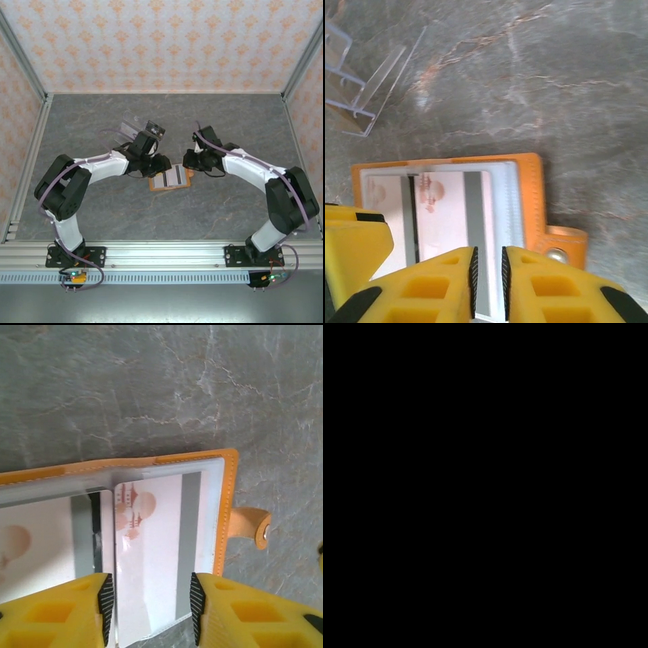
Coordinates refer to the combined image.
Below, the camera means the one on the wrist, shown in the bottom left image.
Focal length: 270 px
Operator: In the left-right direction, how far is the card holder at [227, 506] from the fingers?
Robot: 2 in to the right.
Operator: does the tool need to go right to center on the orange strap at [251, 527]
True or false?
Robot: True.
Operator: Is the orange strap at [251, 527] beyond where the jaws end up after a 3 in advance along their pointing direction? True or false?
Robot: False.
